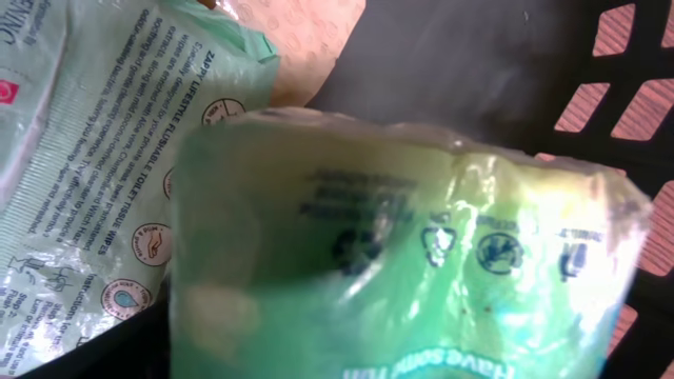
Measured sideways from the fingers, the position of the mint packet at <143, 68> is 0.044 m left.
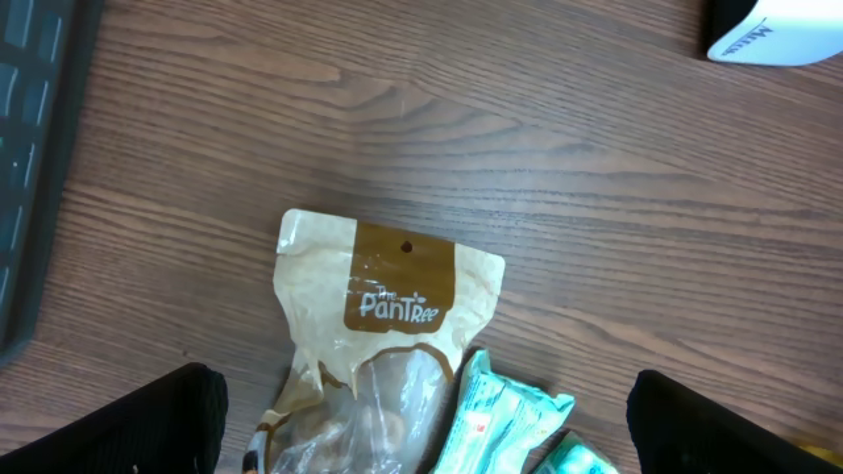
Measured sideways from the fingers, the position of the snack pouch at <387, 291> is 0.020 m left.
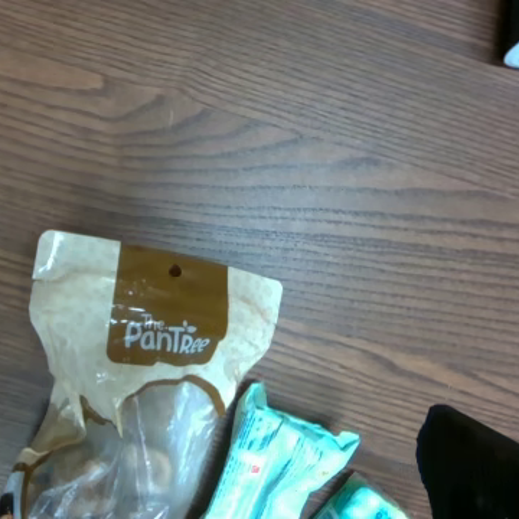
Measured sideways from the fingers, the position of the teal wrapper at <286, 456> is 0.056 m right.
